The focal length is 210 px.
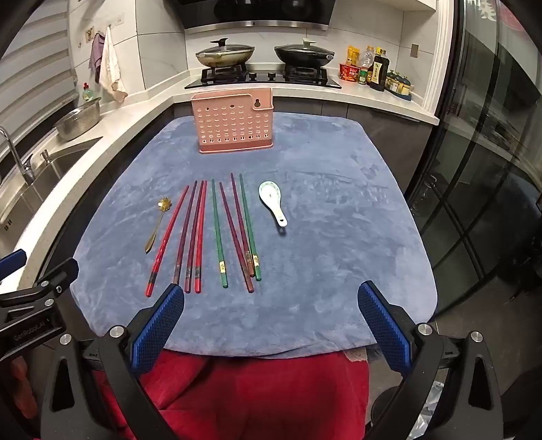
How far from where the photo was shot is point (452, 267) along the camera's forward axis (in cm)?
78.9

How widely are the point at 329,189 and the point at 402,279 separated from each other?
22.2 centimetres

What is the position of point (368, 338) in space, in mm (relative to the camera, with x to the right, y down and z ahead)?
(126, 152, 226)

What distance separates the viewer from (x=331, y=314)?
24.9 centimetres

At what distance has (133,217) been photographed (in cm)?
36.5

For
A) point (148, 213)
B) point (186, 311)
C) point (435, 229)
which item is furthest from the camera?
point (435, 229)

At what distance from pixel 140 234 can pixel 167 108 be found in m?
0.713

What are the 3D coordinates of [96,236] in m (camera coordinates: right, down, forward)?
(-0.358, 0.030, 0.332)

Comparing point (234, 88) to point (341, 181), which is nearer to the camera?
point (341, 181)

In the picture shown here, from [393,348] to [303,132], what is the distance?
0.601 metres

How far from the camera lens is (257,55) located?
109.6cm

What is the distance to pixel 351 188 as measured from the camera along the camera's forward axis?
41.9 centimetres

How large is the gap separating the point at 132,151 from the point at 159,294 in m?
0.563

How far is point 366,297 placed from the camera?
0.099 meters

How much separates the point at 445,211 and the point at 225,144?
3.658 ft

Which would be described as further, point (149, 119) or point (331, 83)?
point (331, 83)

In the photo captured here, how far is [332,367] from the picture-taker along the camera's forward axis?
0.214 m

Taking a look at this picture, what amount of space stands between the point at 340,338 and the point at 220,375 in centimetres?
16.2

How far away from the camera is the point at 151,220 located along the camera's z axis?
1.181ft

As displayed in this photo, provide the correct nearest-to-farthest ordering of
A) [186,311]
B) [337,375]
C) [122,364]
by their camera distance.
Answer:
[122,364] < [337,375] < [186,311]

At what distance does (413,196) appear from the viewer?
118.0 cm

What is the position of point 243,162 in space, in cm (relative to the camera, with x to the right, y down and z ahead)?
(-6.4, -13.2, 47.6)

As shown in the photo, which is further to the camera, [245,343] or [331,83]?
[331,83]
